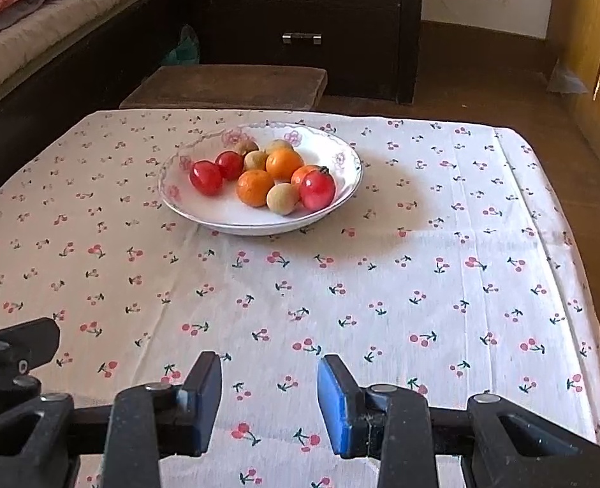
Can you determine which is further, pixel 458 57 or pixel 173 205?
pixel 458 57

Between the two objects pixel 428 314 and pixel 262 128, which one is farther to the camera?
pixel 262 128

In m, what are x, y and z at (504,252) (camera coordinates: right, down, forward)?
(0.174, 0.006, 0.377)

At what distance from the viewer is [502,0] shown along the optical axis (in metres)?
1.247

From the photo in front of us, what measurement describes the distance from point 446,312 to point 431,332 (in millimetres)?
21

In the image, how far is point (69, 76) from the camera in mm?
633

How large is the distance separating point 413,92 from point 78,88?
0.853 m

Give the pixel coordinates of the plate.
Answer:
[200,210]

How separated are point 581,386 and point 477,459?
262 millimetres

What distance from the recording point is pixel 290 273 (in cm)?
36.9

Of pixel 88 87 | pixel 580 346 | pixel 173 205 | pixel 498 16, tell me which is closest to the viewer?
pixel 580 346

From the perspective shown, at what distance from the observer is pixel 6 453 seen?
0.221ft

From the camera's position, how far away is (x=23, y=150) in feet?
1.809

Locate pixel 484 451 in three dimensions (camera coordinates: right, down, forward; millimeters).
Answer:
(32, 35, 71)

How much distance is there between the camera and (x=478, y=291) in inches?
13.67

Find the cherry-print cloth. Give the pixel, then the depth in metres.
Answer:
[391,296], 0.348 metres

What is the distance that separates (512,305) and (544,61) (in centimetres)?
132.0

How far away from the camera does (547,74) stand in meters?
1.291

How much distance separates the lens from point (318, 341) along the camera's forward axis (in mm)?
320
